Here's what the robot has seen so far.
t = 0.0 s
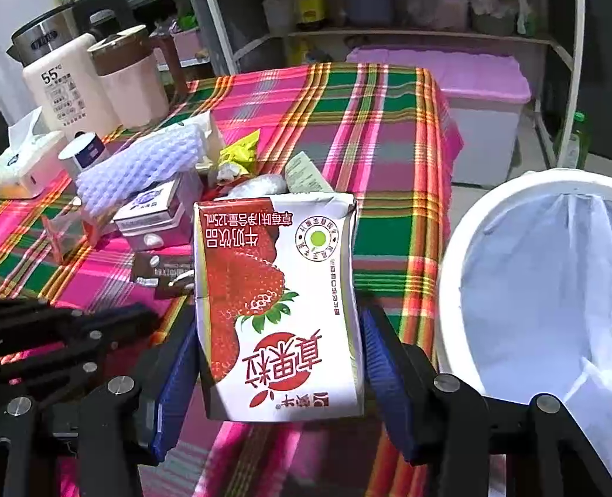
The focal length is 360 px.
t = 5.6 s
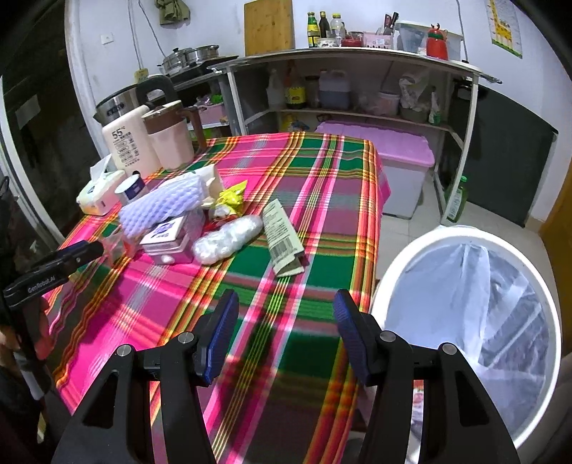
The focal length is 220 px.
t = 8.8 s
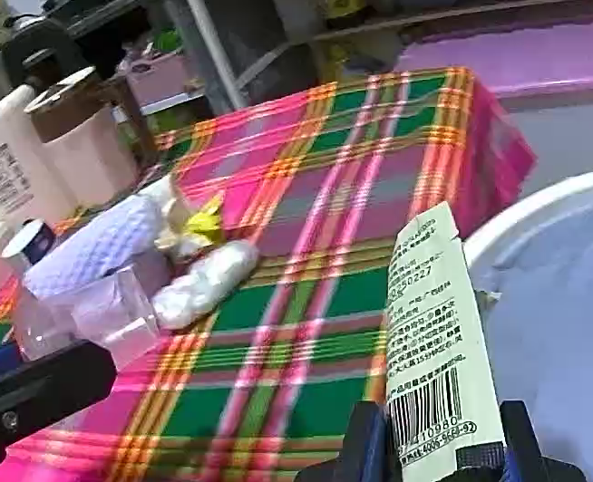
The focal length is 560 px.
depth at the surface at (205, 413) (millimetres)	274
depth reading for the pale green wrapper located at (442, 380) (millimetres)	113
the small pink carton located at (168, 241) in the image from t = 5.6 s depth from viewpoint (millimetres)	192
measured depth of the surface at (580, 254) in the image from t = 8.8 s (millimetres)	286
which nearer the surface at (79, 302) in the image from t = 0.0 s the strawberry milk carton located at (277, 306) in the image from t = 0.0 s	strawberry milk carton located at (277, 306) in the image from t = 0.0 s
